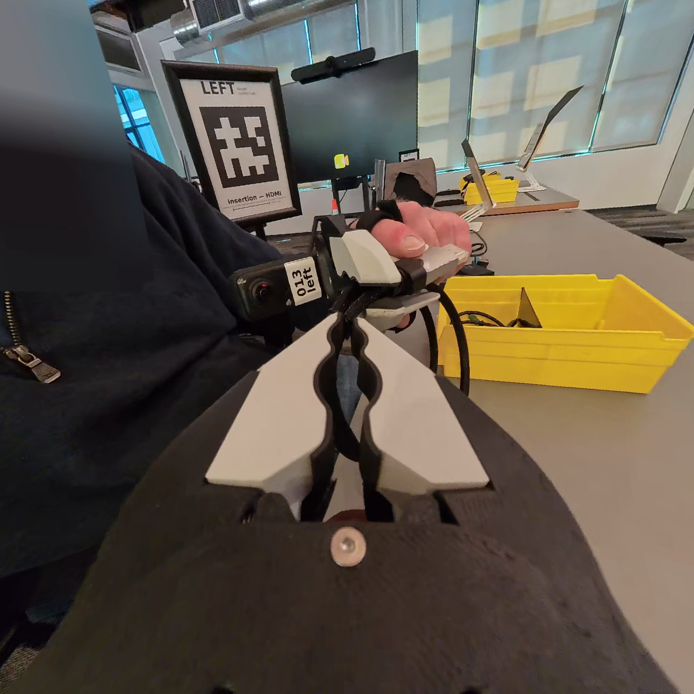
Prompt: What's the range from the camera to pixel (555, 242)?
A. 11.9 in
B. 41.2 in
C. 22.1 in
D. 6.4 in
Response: B

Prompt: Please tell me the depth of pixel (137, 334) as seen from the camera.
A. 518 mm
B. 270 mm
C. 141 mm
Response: B

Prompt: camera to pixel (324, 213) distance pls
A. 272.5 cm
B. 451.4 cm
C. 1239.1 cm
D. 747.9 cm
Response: B

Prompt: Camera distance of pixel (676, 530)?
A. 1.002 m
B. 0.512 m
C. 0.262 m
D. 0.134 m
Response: C

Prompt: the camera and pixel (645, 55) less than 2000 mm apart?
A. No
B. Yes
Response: A

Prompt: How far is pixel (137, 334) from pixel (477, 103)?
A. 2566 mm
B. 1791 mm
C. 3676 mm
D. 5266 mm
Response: D

